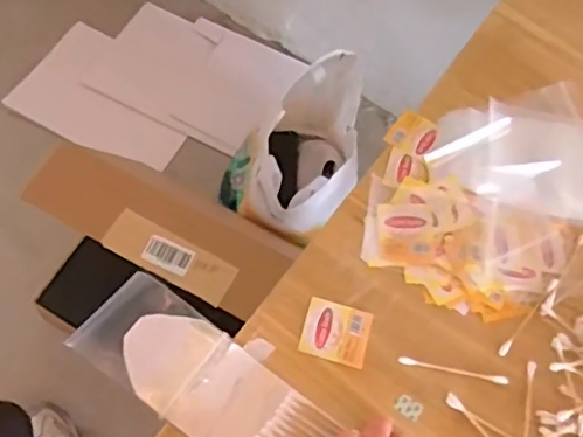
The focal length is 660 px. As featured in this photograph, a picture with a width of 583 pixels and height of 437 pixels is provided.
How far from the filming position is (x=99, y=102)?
1432mm

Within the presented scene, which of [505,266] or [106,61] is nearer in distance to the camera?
[505,266]

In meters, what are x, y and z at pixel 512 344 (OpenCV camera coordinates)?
(0.154, 0.088, 0.472)

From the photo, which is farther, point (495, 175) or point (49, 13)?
point (49, 13)

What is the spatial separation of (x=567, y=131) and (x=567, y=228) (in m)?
0.077

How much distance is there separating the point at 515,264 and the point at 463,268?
0.042 meters

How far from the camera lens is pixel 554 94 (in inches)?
22.72

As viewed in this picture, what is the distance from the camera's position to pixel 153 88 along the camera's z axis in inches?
55.85

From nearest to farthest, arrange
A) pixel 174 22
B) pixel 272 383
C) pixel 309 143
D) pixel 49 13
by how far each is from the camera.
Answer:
pixel 272 383, pixel 309 143, pixel 174 22, pixel 49 13

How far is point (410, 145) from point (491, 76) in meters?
0.114

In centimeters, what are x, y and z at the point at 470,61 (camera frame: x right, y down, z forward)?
(15.9, -14.0, 60.2)

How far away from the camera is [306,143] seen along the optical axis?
1.122 meters

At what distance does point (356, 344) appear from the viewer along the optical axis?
45.8 cm

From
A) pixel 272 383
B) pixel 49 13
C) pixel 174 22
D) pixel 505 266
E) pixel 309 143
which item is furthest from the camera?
pixel 49 13

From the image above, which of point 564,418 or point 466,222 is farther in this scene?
point 466,222

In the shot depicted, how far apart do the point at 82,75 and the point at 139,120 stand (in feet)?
0.545

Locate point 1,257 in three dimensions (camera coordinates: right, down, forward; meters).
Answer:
(-0.554, 0.075, 1.242)

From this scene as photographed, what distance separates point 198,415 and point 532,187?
0.299m

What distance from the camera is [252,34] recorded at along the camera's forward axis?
4.564ft

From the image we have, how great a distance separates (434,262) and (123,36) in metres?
1.112

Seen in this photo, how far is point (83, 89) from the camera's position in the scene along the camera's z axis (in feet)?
4.696

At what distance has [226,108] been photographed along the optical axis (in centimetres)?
144.3

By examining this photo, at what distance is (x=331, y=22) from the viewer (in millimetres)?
1346
